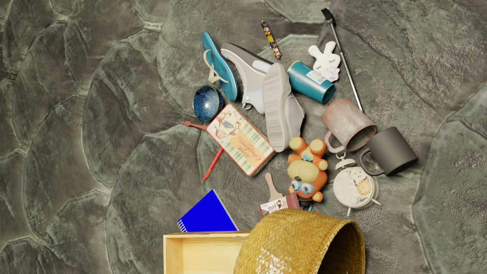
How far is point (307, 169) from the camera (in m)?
0.840
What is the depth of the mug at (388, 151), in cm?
80.1
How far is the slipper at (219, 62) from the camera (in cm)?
110.1
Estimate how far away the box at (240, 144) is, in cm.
101.5
